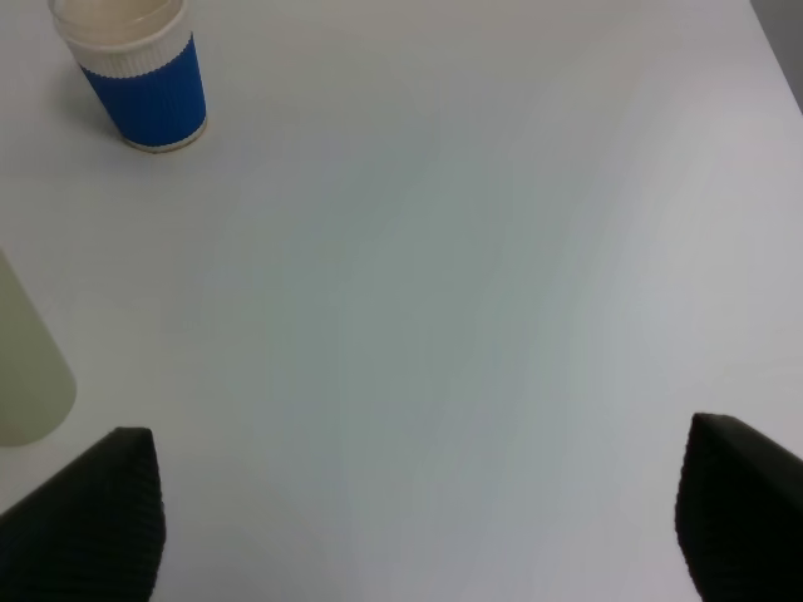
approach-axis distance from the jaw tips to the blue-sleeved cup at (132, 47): 33.5 cm
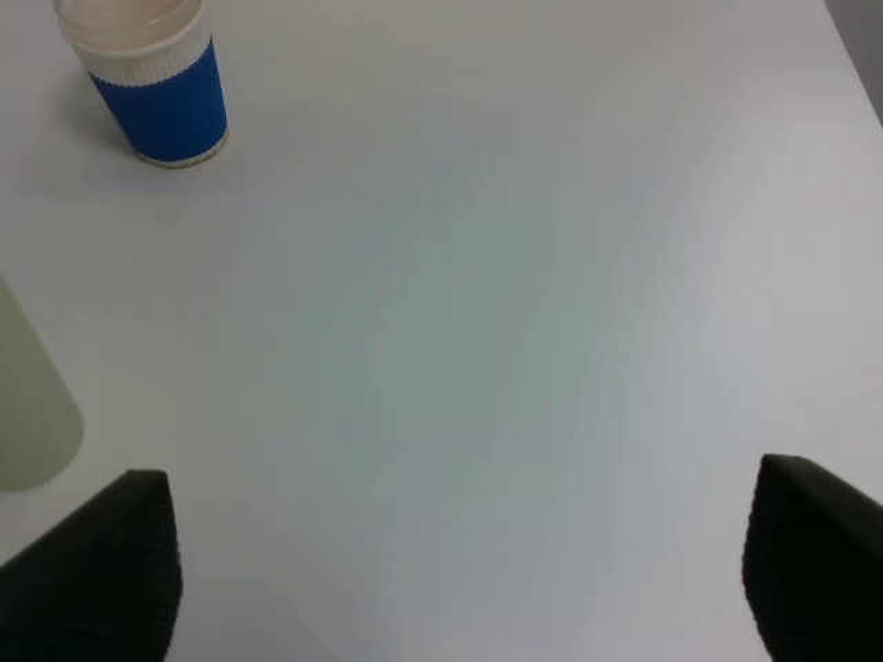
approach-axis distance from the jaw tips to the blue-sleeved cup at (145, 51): 33.4 cm
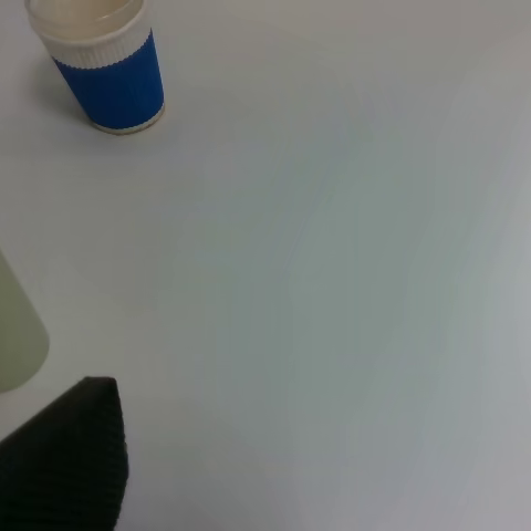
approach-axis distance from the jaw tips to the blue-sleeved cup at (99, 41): 33.5 cm
